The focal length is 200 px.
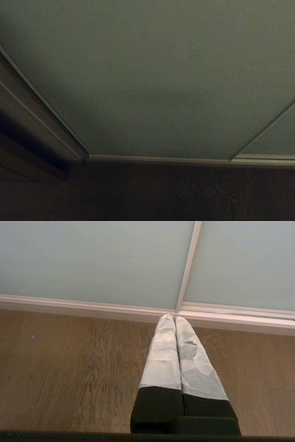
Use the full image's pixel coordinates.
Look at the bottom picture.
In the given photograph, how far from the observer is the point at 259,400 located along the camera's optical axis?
658mm

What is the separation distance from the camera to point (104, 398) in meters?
0.657

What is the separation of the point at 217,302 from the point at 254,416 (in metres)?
0.397

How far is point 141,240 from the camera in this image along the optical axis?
0.465 m

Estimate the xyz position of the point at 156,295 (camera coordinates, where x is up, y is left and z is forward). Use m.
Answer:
(0.119, -0.030, 0.652)

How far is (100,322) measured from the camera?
78.2 cm

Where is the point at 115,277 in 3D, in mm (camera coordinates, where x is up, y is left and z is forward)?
(162, 95, 597)

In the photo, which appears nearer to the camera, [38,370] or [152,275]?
[152,275]

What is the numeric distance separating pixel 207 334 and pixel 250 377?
0.707 ft

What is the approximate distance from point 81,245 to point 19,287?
0.342 metres

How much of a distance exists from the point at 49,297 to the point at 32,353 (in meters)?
0.213

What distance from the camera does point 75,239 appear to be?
1.601 ft

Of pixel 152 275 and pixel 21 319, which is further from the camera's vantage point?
pixel 21 319

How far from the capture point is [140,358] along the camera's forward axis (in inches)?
28.22

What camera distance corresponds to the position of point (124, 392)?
2.185 ft

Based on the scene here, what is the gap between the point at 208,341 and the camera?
0.743m

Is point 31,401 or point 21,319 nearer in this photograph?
point 31,401
